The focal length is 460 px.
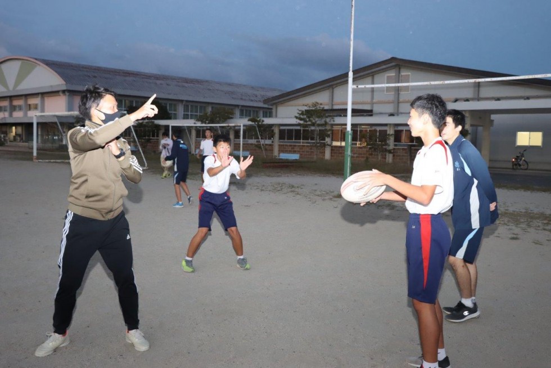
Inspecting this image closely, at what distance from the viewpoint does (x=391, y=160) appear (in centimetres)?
3111

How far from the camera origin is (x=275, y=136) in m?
36.8

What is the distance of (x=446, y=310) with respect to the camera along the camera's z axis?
171 inches

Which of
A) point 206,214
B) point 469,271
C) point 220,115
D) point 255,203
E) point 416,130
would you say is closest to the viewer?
point 416,130

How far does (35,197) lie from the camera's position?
36.6ft

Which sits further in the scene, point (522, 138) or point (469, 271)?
point (522, 138)

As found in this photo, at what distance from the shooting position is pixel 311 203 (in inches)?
448

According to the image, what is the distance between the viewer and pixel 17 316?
405 cm

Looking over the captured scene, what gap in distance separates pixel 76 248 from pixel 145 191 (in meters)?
10.0

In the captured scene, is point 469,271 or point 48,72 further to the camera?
point 48,72

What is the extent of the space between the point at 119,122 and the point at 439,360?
2753mm

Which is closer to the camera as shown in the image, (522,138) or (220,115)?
(522,138)

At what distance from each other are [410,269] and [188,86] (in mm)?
53263

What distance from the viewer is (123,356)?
3.38 m

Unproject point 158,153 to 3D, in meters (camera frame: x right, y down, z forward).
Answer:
(-10.53, -2.75, 40.97)

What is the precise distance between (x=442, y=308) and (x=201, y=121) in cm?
3450

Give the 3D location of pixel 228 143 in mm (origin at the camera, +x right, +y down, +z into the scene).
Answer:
(-553, -474, 5379)

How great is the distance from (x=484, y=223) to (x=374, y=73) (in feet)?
104

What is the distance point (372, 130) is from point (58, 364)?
29.4 metres

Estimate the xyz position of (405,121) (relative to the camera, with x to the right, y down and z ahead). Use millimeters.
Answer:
(7944, -3843, 27969)

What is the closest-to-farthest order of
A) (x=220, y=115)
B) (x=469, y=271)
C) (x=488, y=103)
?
(x=469, y=271), (x=488, y=103), (x=220, y=115)

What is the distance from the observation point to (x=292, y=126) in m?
36.7

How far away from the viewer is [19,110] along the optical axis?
52094 millimetres
